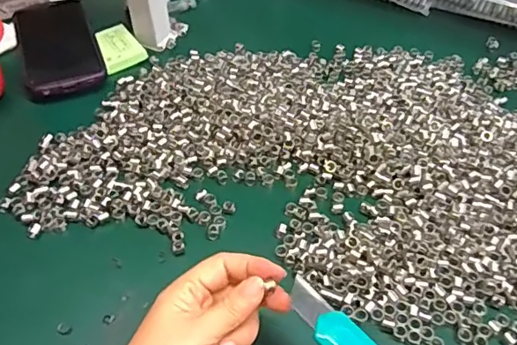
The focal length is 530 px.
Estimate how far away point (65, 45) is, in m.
0.58
